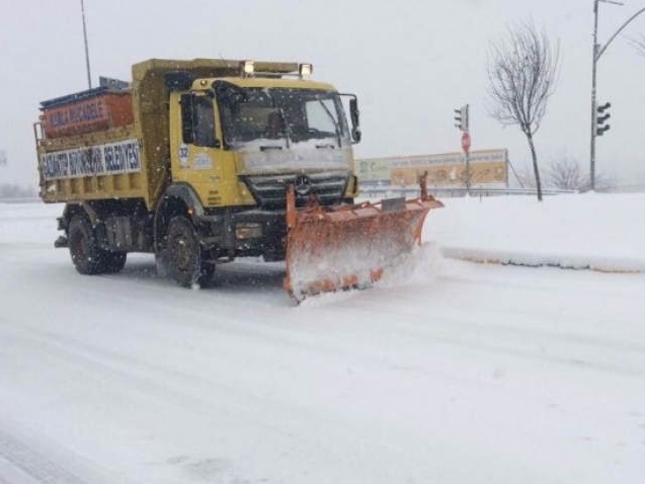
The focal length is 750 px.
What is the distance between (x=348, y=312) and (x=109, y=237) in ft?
18.1

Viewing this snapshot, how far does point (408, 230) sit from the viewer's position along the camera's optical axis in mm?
10056

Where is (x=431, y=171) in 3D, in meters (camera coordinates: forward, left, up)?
(41.76, -6.10, 3.93)

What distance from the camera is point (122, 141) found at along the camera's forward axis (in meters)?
11.1

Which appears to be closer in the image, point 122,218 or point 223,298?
point 223,298

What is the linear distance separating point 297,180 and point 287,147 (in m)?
0.46

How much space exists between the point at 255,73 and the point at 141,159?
2.00 m

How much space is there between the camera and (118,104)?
11299mm

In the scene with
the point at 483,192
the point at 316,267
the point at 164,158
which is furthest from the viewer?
the point at 483,192

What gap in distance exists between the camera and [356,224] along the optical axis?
31.0 ft

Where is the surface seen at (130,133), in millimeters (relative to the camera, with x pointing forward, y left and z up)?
(10858, 2744, 1554)

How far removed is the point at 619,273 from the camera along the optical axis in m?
9.68

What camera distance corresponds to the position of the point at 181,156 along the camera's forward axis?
9986 mm

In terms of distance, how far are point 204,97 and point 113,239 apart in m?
3.55

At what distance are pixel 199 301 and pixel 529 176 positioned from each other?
44824 millimetres

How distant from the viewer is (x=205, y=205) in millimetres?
9589

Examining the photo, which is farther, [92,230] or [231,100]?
[92,230]

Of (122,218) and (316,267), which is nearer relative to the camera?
(316,267)

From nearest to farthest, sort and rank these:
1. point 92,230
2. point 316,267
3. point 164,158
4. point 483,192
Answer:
point 316,267 < point 164,158 < point 92,230 < point 483,192

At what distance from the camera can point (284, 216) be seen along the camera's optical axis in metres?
9.24

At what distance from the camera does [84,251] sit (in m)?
13.0

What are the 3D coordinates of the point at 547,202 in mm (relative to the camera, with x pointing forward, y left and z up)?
(19998, -6040, 1075)

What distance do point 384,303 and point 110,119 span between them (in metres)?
5.43
